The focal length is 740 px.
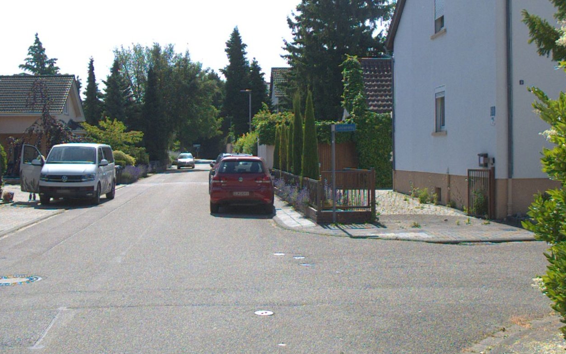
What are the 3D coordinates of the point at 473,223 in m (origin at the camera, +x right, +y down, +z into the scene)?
(4.08, 0.96, 16.14)

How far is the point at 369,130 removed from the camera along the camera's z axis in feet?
102

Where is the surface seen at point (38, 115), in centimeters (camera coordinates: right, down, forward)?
(-1519, -362, 4493)

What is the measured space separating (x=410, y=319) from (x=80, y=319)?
3.14 m

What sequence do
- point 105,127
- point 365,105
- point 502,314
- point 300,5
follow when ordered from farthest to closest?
point 300,5 → point 105,127 → point 365,105 → point 502,314

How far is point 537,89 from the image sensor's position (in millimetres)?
5060

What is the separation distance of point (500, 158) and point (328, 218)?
13.6 ft

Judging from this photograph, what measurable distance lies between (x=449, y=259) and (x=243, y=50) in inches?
2438

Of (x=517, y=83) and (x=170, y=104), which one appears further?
(x=170, y=104)

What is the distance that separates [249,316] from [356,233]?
801 centimetres

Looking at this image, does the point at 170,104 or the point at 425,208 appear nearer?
the point at 425,208

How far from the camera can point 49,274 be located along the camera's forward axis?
32.1ft

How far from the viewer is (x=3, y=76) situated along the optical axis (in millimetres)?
48777

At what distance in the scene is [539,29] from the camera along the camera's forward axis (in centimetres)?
747

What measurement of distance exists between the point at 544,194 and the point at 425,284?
3637 mm

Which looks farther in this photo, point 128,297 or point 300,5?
point 300,5

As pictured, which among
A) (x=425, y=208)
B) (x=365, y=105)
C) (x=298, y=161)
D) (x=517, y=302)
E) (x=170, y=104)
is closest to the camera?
(x=517, y=302)

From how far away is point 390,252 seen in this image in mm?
11964

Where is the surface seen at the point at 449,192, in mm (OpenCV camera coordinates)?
(4544, 411, 20485)

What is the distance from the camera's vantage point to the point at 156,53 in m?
66.6

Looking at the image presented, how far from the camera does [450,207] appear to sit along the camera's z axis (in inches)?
768

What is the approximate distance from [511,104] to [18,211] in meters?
13.9

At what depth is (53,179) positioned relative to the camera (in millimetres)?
22912
